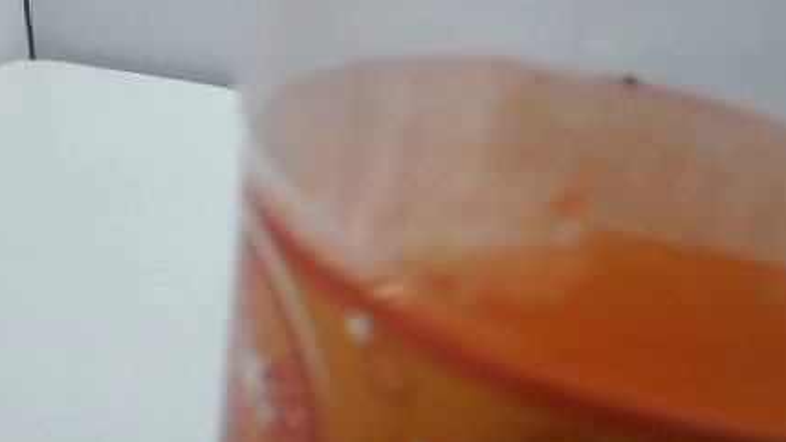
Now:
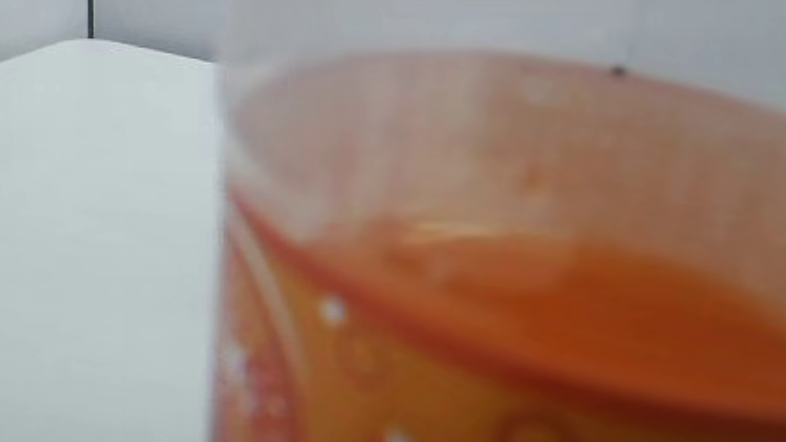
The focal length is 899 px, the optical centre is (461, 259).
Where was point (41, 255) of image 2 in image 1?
out of view
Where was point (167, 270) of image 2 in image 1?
[123, 309]
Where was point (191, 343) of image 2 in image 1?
[150, 386]
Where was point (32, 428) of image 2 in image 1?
out of view
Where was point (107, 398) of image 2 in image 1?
out of view
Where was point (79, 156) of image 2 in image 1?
[28, 192]
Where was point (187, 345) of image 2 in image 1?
[146, 389]
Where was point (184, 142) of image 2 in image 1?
[134, 167]
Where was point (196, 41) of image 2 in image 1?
[142, 56]
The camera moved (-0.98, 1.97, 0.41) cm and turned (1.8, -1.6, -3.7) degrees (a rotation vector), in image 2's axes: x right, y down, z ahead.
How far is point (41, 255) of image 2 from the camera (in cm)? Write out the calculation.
Match in image 1: out of view, so can't triangulate
Depth by eye ≈ 37.5 cm
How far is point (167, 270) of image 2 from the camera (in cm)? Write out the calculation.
Match in image 1: (123, 309)
Lens distortion: small
Without the rotation = (123, 309) rotated by (-1.8, 1.6, 3.7) degrees = (147, 316)
Shift in y = 316 - 270 = 46 px
Pixels from centre = 316 - 259 = 57 px
Depth = (focal length · move down - pixels from centre · move ahead) / shift = (899 · 1.97 - 57 · 0.41) / 46 = (1771.03 - 23.37) / 46 = 1747.66 / 46 = 38.0 cm
